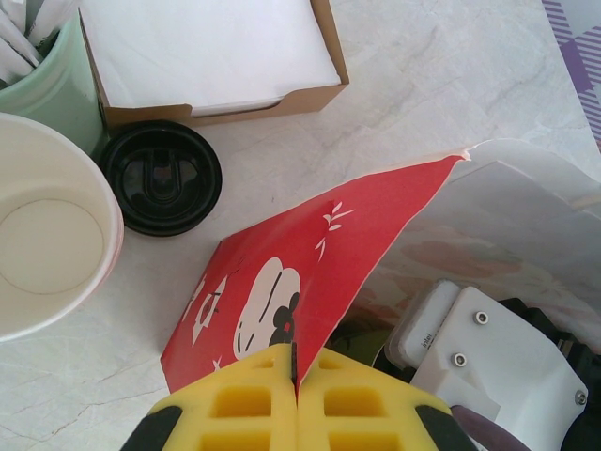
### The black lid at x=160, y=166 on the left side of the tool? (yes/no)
yes

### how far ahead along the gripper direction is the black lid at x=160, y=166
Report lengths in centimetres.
22.1

